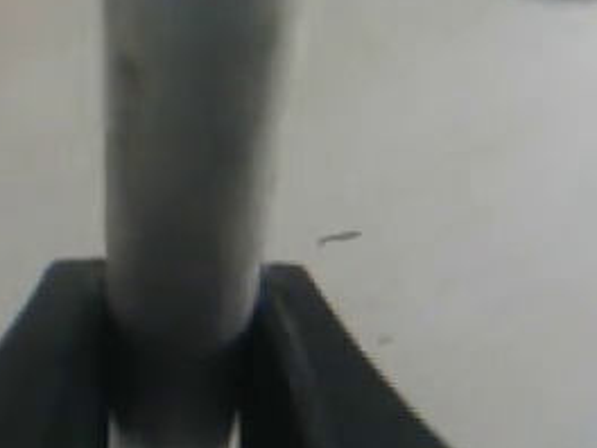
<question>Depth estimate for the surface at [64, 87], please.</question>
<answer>34.4 centimeters</answer>
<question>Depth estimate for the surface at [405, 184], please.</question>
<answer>36.6 centimeters</answer>
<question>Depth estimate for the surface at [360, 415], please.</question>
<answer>9.0 centimeters</answer>
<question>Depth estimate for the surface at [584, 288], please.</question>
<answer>37.3 centimeters</answer>
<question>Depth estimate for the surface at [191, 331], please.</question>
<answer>10.1 centimeters</answer>
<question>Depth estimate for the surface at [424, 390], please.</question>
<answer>35.1 centimeters</answer>
